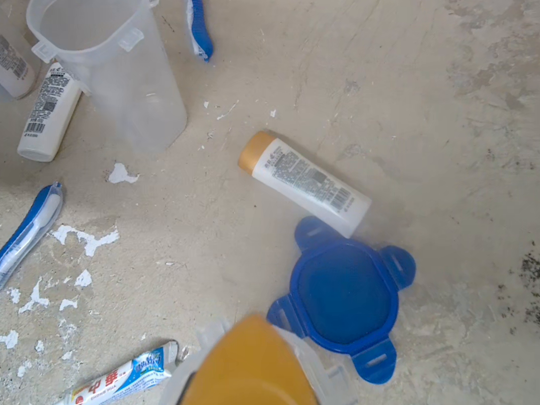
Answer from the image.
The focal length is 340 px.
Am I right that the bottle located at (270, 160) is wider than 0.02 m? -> yes
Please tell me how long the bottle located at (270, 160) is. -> about 0.117 m
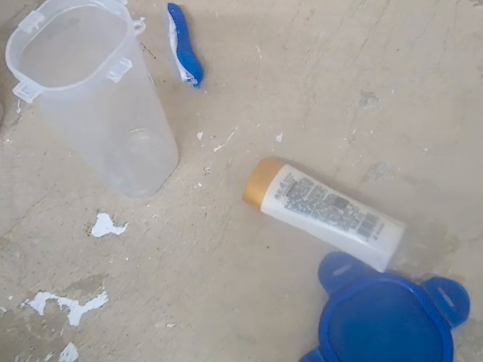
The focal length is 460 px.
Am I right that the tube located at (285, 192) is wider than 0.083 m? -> no
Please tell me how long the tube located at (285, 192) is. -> about 0.118 m
